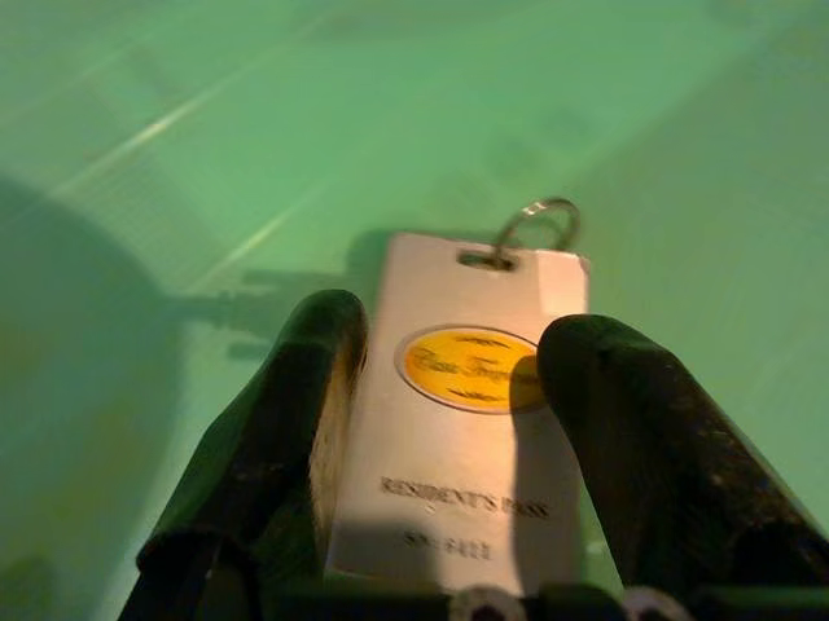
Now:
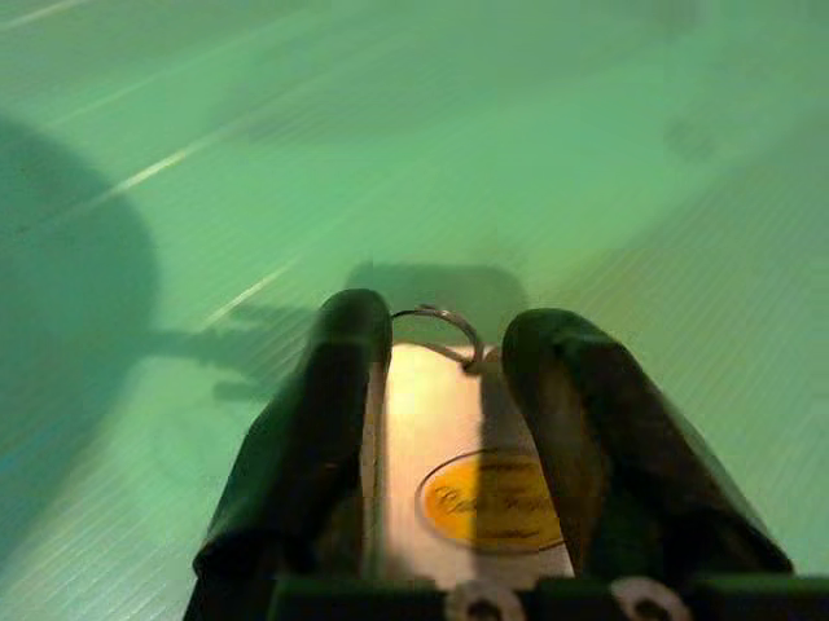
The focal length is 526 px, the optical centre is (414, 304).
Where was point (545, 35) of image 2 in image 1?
out of view
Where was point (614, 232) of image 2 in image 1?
[675, 85]
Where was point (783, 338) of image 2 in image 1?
out of view
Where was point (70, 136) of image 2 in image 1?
[175, 41]
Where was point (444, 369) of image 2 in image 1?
moved
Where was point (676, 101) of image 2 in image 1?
out of view
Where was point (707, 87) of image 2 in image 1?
out of view
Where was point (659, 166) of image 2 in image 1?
[711, 23]
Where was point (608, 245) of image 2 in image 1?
[670, 96]
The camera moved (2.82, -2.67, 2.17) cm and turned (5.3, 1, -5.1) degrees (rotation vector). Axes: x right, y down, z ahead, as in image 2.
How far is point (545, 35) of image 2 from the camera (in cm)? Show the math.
Same point in image 1: out of view, so can't triangulate
Depth by eye ≈ 20.0 cm
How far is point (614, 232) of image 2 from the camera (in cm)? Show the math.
Same point in image 1: (675, 85)
Lens distortion: small
Without the rotation = (675, 85) rotated by (-5.3, -1, 5.1) degrees = (671, 164)
Shift in y = 164 − 232 = -68 px
Pixels from centre = 164 − 304 = -140 px
Depth = (focal length × move down − pixels from centre × move ahead) ÷ shift = (526 × (-2.67) − (-140) × 2.17) ÷ (-68) = (-1404.42 − (-303.8)) ÷ (-68) = -1100.62 ÷ (-68) = 16.2 cm
